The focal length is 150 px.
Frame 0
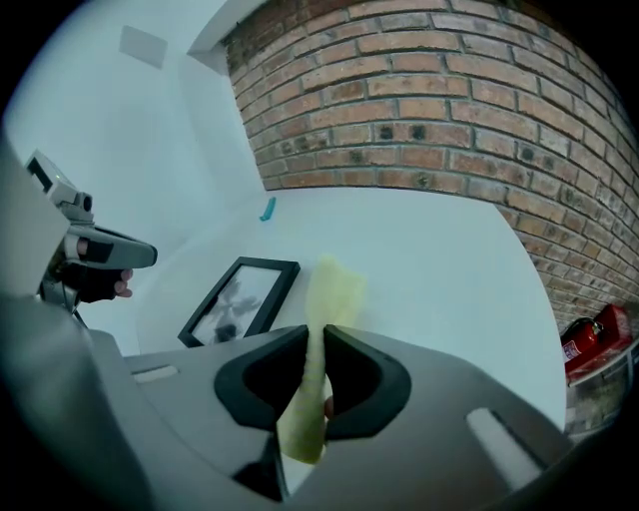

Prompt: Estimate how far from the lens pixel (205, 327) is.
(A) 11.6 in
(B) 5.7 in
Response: (B)

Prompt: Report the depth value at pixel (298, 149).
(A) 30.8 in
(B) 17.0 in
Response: (B)

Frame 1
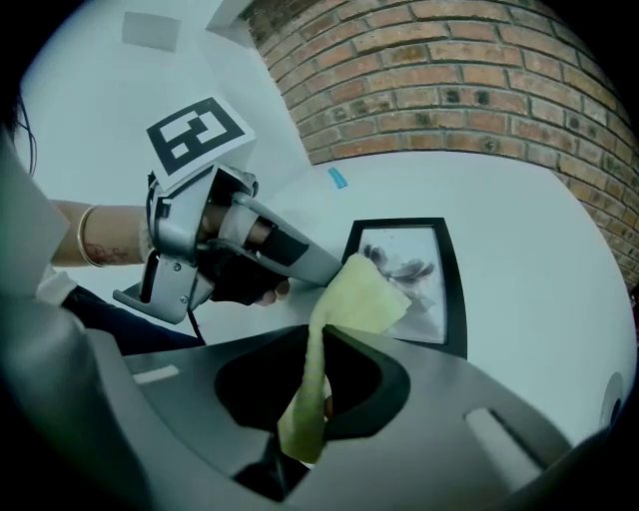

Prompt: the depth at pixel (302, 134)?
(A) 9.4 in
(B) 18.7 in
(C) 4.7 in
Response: (B)

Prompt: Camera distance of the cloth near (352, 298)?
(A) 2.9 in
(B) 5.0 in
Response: (B)

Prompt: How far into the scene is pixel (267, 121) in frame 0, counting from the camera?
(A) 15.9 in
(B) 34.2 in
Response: (A)

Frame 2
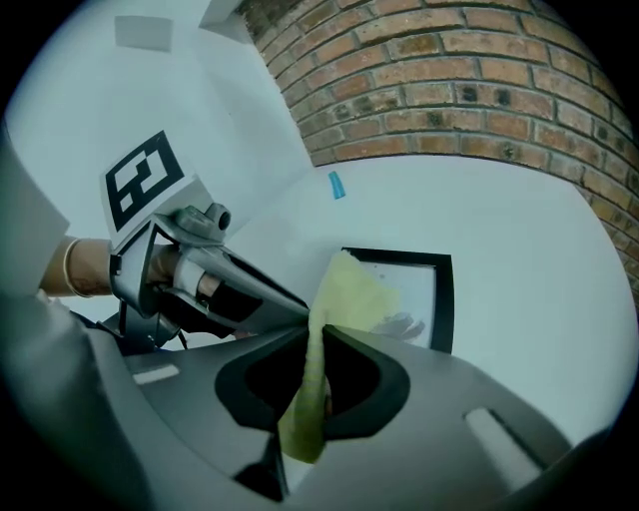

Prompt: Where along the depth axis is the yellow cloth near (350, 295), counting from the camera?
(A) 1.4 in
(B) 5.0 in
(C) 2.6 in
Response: (B)

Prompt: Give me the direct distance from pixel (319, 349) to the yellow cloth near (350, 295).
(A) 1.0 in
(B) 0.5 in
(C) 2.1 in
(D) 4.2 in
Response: (C)

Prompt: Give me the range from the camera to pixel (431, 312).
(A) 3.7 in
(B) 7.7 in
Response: (A)

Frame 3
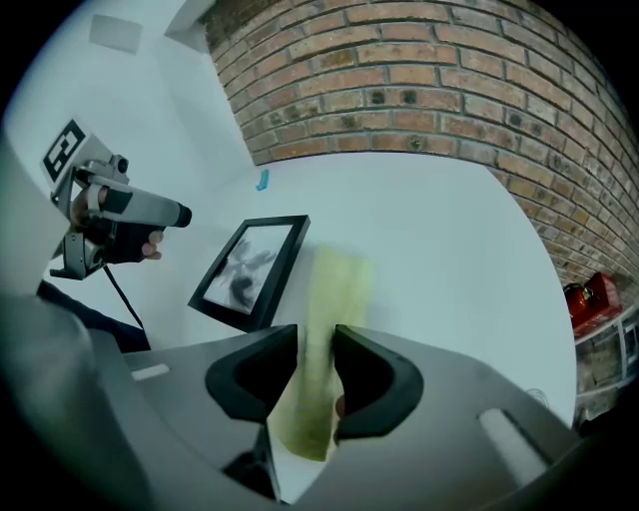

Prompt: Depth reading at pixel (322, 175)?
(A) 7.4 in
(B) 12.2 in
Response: (B)

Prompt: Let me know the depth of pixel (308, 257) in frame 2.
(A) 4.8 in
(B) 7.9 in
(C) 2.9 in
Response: (B)

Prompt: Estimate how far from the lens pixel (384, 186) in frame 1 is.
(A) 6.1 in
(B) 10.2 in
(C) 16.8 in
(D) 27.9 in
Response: (B)

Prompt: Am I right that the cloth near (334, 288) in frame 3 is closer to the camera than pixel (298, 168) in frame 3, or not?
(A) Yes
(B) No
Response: (A)

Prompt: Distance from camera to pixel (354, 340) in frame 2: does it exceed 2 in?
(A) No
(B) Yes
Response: (B)

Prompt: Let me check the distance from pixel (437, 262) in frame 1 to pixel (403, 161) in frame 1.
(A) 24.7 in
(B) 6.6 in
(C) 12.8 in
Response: (C)

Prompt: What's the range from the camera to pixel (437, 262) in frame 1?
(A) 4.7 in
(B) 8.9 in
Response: (A)

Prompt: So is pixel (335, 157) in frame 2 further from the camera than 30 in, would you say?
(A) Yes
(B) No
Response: (B)

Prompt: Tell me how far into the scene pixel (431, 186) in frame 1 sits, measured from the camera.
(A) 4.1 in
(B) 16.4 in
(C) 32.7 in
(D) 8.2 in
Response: (D)

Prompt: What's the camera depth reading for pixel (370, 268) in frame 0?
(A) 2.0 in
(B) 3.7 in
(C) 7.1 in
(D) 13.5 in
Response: (C)

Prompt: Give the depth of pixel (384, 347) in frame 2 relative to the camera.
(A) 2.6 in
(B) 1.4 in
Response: (A)

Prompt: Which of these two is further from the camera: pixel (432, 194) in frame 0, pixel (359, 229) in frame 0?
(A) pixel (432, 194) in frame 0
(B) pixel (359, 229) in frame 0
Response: (A)

